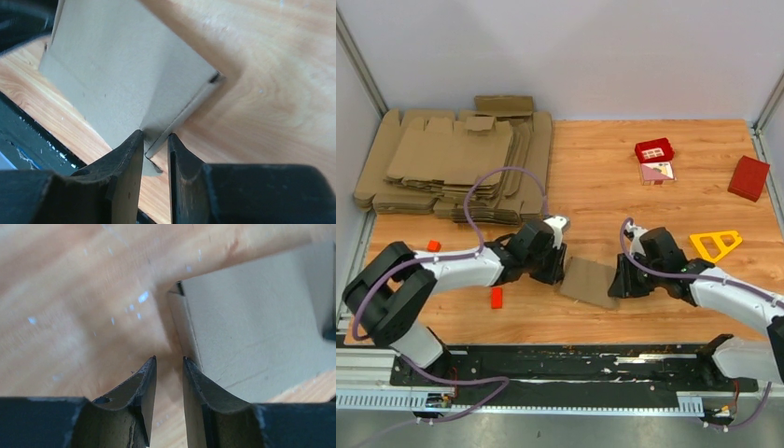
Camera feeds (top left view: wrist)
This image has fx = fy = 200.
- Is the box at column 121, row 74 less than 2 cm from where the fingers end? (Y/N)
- N
